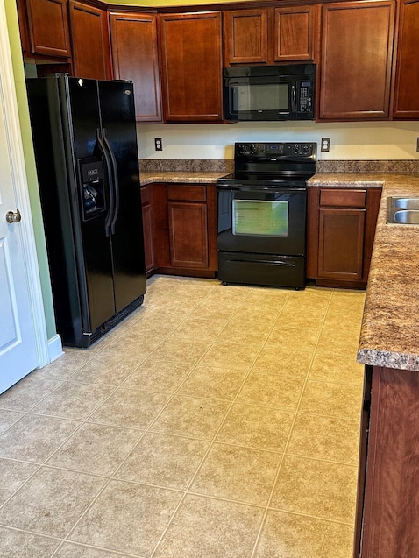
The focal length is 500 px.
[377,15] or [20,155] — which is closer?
[20,155]

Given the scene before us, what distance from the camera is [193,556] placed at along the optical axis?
5.53 feet

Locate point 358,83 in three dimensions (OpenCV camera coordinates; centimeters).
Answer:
(112, -148, 371)

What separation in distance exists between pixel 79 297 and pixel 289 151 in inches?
86.7

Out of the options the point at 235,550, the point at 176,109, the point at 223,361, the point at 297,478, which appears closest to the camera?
the point at 235,550

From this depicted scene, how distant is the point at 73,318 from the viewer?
10.3 ft

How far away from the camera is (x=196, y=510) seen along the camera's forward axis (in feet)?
6.15

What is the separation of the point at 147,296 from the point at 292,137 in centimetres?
183

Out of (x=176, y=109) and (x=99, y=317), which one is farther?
(x=176, y=109)

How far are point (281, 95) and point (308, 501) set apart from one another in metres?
3.02

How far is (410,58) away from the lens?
3.49 meters

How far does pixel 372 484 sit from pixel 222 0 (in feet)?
13.1

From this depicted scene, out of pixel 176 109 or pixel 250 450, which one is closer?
pixel 250 450

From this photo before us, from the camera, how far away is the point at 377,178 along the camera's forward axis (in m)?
3.83

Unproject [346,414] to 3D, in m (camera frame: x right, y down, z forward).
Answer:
(0.65, 0.64, 2.39)

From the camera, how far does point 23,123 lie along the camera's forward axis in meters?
2.69

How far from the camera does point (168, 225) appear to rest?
4.31 meters

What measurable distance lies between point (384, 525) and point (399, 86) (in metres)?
3.24

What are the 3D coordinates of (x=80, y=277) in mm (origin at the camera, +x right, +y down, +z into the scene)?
(-774, -14, 3072)

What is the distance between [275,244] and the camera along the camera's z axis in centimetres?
399

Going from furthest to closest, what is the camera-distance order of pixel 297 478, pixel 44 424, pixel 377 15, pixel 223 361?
pixel 377 15 → pixel 223 361 → pixel 44 424 → pixel 297 478

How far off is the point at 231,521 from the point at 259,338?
1503mm

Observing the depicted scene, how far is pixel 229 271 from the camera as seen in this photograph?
13.7 ft
